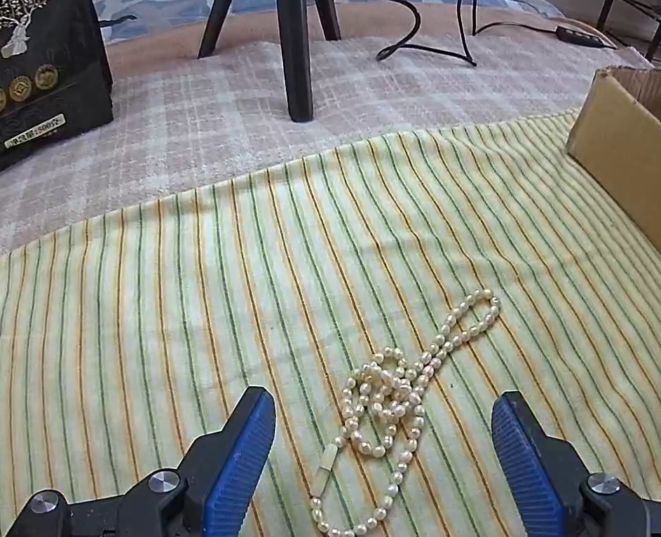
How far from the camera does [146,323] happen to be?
0.161m

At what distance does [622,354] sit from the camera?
15.5 cm

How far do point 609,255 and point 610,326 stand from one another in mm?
46

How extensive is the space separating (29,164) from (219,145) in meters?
0.138

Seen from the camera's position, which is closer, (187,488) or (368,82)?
(187,488)

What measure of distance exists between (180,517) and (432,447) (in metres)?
0.092

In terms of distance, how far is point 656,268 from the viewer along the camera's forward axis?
0.187m

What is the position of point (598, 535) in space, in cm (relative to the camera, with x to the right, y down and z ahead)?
(4.6, 4.8, 5.5)

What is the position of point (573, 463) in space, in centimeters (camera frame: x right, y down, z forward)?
(5.0, 4.1, 7.4)

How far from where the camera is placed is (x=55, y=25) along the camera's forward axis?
0.199 m

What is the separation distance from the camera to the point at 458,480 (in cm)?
12.6

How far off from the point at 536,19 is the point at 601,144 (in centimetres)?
36.2

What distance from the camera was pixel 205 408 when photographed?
14.1cm

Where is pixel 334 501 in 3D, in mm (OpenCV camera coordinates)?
(0, 73, 123)

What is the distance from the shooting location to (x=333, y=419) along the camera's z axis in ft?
0.462

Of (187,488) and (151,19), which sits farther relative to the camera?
(151,19)

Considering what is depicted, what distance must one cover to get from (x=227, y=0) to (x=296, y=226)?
224 millimetres

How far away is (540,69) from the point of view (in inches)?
13.22

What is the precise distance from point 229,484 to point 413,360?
0.093 metres

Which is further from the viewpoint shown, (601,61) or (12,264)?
(601,61)

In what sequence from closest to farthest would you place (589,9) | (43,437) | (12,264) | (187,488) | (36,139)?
(187,488), (43,437), (12,264), (36,139), (589,9)

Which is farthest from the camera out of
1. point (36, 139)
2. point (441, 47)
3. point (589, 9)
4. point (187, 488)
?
point (589, 9)

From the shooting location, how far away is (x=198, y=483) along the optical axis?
75 millimetres
